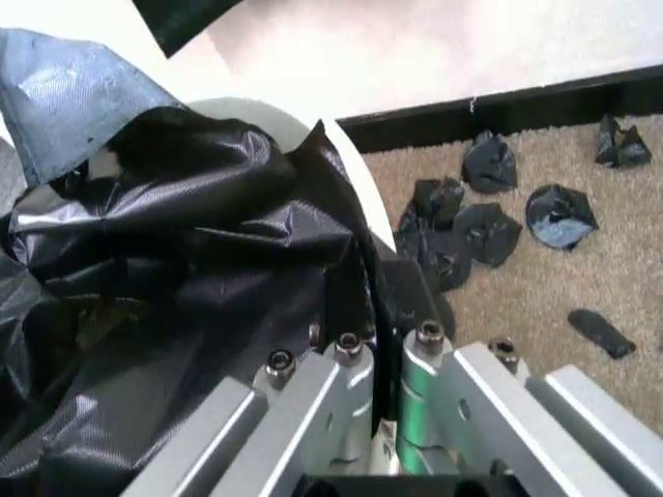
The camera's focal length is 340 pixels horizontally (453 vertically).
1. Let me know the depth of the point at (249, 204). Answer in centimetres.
Close to 14.5cm.
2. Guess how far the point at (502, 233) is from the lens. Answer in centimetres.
Estimated at 39.9cm.
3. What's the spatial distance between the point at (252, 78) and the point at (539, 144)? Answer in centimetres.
Estimated: 37.8cm.
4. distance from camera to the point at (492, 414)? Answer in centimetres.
It's 6.9cm away.
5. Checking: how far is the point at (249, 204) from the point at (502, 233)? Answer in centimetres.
About 35.2cm apart.
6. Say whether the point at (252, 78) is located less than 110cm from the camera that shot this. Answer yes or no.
yes
